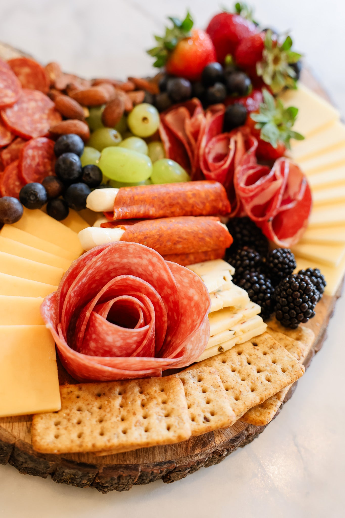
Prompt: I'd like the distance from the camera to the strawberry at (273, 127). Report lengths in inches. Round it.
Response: The camera is 14 in from the strawberry at (273, 127).

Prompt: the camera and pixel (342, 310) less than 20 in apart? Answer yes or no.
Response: Yes.

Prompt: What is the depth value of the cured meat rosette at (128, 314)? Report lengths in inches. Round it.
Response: 10 in from the camera.

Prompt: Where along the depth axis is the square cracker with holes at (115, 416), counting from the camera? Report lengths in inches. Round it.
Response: It's roughly 10 in from the lens.

